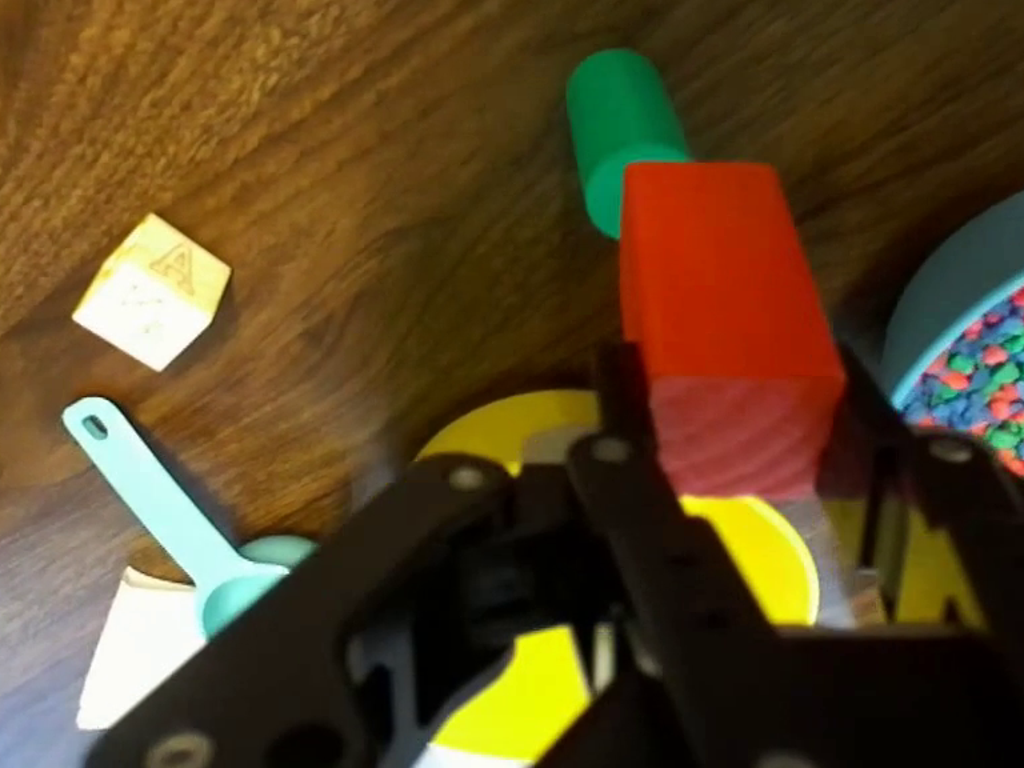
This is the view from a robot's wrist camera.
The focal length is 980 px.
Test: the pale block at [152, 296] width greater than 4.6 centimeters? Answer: No
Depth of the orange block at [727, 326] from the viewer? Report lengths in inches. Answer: 6.0 inches
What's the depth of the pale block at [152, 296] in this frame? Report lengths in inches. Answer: 11.5 inches
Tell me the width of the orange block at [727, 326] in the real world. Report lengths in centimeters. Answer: 3.0 centimeters
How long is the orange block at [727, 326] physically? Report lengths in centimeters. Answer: 6.3 centimeters
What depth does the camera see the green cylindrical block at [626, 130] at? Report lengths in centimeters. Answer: 24.2 centimeters
